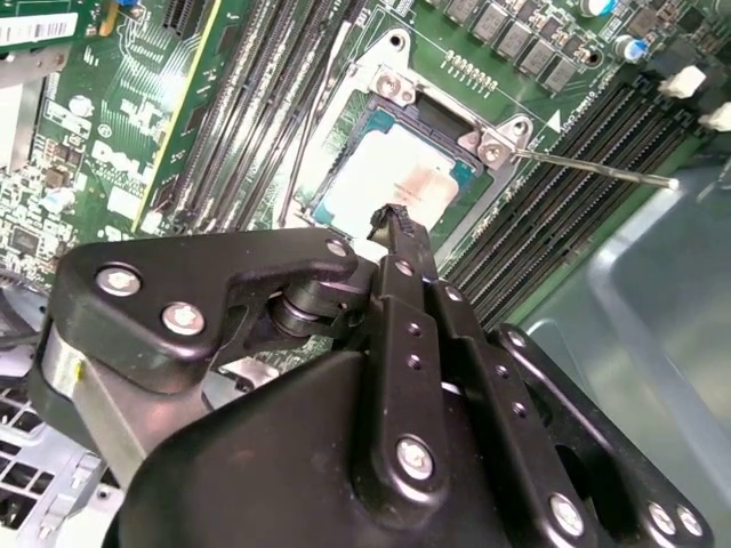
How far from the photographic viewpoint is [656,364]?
0.149 metres

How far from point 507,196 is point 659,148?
5.8 centimetres

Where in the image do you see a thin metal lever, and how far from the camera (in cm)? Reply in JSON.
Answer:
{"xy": [595, 166], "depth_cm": 13.0}

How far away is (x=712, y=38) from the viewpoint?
6.02 inches

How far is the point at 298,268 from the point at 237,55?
10.2cm

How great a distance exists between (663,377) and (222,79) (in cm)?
18.3

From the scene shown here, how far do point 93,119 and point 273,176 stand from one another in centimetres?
7.5

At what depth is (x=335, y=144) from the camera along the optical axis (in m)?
0.178

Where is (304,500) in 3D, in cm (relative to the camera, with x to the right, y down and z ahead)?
(-0.8, 3.0, 5.8)

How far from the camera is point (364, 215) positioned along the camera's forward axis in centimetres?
18.7

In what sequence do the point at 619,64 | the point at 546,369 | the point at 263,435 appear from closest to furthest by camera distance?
1. the point at 263,435
2. the point at 546,369
3. the point at 619,64

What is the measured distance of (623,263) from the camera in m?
0.186

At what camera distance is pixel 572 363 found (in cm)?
18.2

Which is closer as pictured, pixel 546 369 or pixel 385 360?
pixel 385 360

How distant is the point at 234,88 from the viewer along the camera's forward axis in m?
0.167

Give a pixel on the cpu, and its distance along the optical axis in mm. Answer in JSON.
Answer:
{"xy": [390, 183], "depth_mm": 179}

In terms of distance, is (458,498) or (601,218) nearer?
(458,498)

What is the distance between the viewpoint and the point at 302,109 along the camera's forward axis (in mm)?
171

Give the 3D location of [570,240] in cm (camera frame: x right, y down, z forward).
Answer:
(8.8, -1.3, 19.2)
